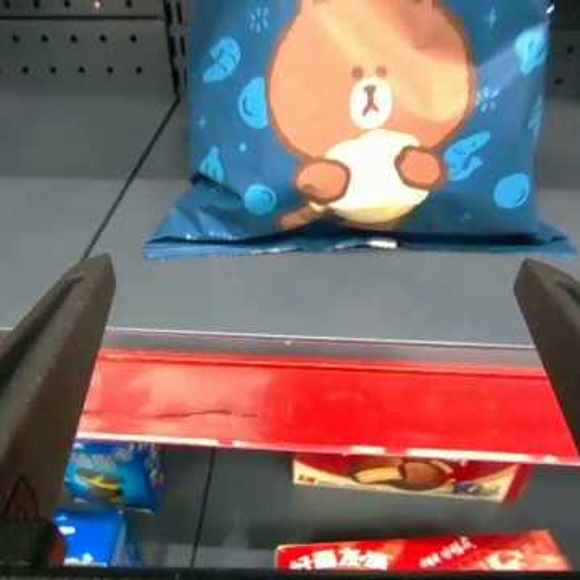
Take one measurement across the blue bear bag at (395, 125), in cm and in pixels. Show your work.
Actual size ≈ 15.3 cm
Edge pixels: (191, 128), (540, 124)
Apparent size = √((540 − 191)² + (128 − 124)²) = 349 px
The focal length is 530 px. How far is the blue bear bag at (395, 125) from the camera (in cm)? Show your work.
Depth = focal length × actual size ÷ apparent size = 530 × 15.3 ÷ 349 = 23.2 cm
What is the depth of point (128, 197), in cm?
30.7
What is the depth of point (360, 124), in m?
0.214
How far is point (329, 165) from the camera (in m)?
0.220
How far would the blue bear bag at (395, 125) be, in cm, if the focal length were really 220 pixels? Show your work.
Depth = focal length × actual size ÷ apparent size = 220 × 15.3 ÷ 349 = 9.6 cm
